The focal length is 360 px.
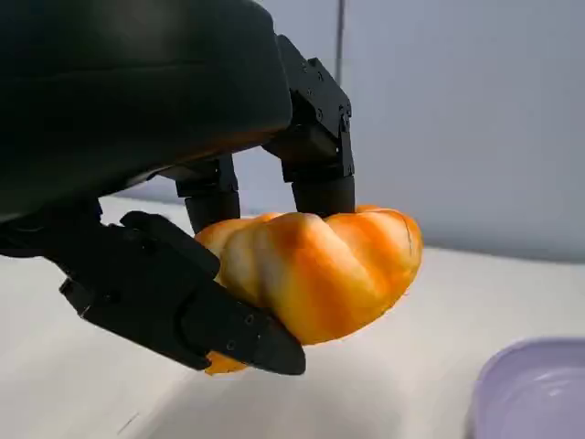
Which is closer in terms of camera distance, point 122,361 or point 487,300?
point 122,361

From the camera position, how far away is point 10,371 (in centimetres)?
23.0

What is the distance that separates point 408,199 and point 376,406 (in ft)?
0.87

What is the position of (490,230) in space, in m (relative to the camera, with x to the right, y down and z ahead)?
(0.218, 0.011, 0.405)

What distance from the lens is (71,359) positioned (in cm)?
24.2

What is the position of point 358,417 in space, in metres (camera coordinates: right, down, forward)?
(0.035, 0.111, 0.202)

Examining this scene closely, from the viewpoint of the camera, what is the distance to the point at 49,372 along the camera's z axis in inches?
9.06

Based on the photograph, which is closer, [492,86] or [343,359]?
[343,359]

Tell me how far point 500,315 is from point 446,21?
0.928 ft

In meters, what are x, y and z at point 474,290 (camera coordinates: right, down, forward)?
(0.164, 0.065, 0.332)

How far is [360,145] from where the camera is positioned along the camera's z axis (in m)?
0.42

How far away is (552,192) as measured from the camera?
0.38 metres

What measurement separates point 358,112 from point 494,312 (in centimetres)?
24.6

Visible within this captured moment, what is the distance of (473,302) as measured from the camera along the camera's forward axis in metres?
0.31

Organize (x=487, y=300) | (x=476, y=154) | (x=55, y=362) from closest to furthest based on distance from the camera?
(x=55, y=362), (x=487, y=300), (x=476, y=154)

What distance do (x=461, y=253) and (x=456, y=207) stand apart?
0.175 feet

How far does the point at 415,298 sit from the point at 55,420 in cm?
27.0

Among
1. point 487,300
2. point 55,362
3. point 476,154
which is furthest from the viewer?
point 476,154

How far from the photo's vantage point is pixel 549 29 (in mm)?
332

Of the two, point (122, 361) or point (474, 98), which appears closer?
point (122, 361)

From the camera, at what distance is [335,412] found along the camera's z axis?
0.670 feet

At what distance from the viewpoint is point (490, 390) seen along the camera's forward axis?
214 millimetres

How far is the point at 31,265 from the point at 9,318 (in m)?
0.10
